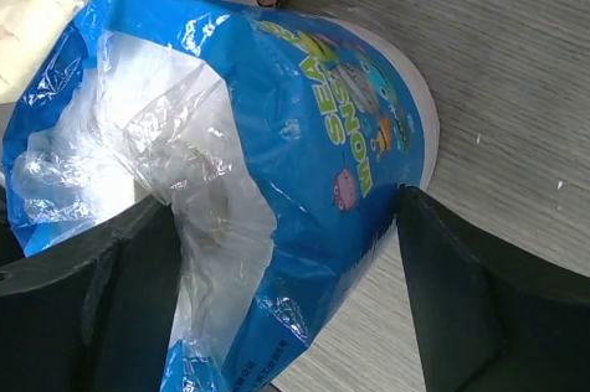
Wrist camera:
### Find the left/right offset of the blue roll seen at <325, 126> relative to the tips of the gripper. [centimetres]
right by 0.8

